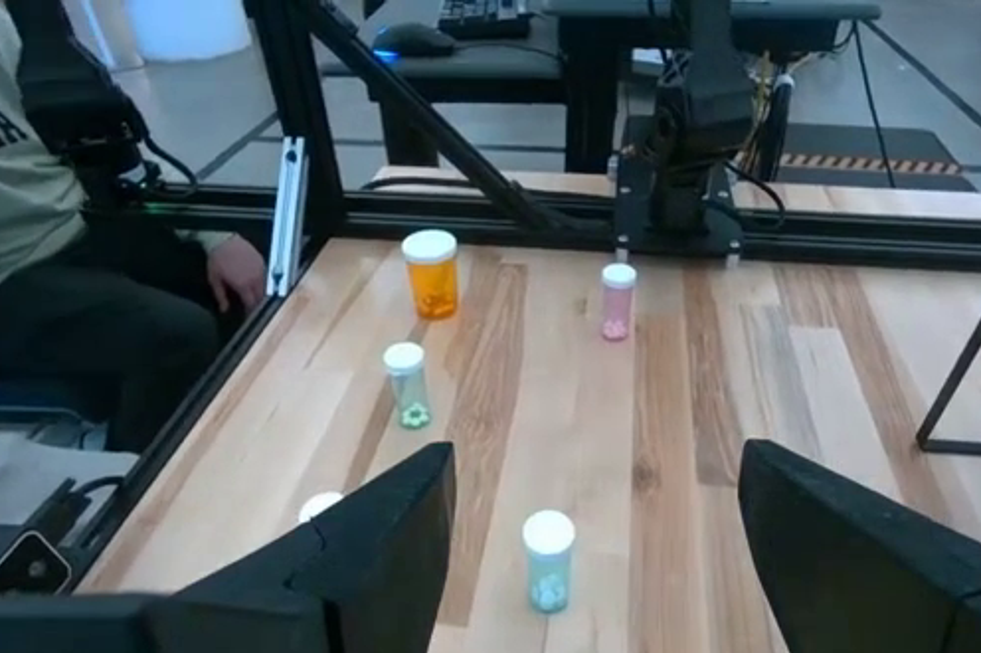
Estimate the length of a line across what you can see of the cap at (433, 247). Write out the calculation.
Actual span ~ 4.5 cm
Endpoints: (402, 247), (455, 247)
Apparent span = 455 - 402 = 53 px
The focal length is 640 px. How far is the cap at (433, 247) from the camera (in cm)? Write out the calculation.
Depth = focal length * actual span / apparent span = 640 * 4.5 / 53 = 54.3 cm
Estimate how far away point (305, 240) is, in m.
0.666
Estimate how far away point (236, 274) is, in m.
0.666
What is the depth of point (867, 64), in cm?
384.1
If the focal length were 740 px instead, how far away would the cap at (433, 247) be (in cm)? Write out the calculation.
Depth = focal length * actual span / apparent span = 740 * 4.5 / 53 = 62.8 cm
